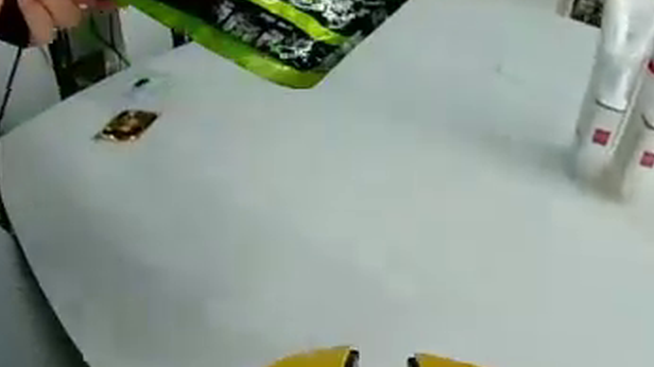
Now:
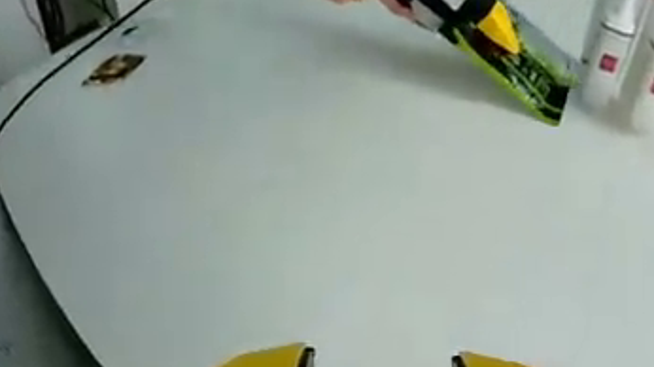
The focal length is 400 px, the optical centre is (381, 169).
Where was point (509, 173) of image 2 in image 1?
[502, 249]
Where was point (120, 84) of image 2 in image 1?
[133, 141]
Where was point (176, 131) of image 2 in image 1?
[192, 198]
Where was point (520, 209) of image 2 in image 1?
[511, 284]
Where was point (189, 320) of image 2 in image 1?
out of view
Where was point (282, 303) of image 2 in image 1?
hidden
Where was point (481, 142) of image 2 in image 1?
[477, 219]
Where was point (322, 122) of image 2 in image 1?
[330, 196]
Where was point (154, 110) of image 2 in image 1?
[168, 174]
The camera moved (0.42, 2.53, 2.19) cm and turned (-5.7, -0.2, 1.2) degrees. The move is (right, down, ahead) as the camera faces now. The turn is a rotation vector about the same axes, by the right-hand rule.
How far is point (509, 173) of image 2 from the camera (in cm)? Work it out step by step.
In image 1: (502, 249)
Lens distortion: too large to triangulate
Depth ≈ 25.1 cm
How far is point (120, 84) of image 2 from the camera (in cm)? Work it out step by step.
In image 1: (133, 141)
Lens distortion: too large to triangulate
Depth ≈ 31.5 cm
